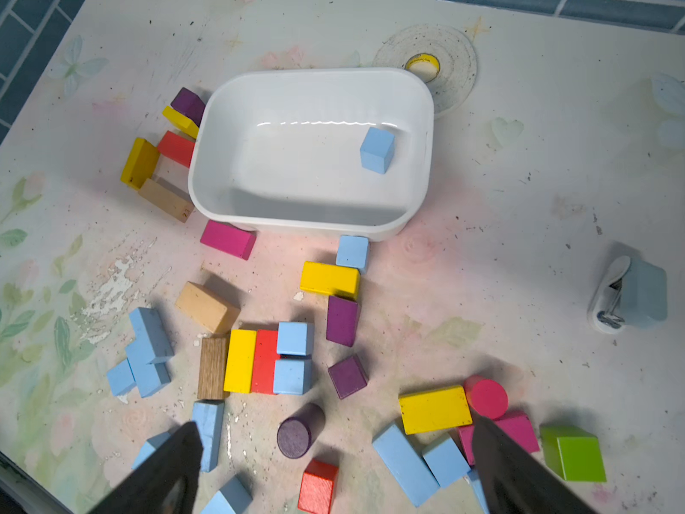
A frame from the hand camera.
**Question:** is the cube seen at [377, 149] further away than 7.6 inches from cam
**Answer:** yes

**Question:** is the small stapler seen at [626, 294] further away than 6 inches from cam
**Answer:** yes

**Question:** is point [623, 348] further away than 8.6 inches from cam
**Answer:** yes

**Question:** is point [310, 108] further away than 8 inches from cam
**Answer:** yes

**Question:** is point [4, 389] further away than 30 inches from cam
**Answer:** no

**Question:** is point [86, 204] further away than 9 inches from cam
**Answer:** yes

